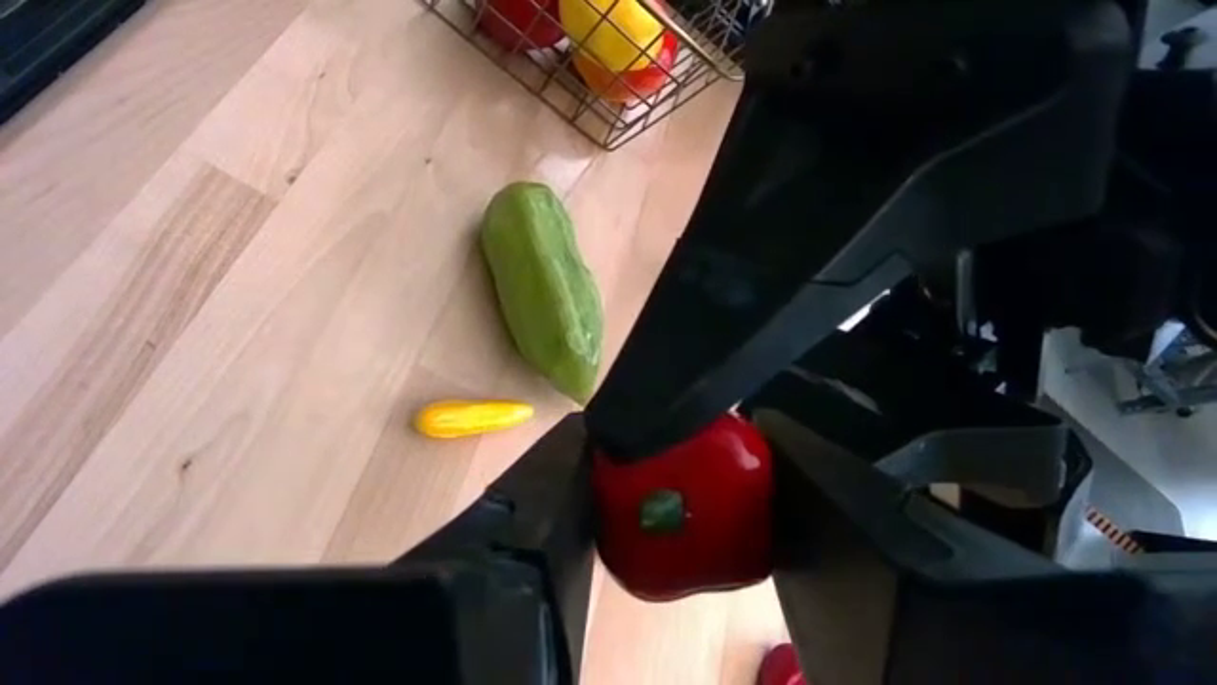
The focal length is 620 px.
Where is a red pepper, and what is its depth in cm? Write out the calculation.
Position in the image: (681, 501)
Edges: (598, 526), (773, 493)
Apparent size = √((773 − 598)² + (526 − 493)²) = 178 px
Actual size ≈ 2.6 cm
Distance from the camera = focal length × actual size ÷ apparent size = 620 × 2.6 ÷ 178 = 9.1 cm
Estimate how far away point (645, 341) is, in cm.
9.5
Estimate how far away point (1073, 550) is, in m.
0.149
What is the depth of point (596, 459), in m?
0.093
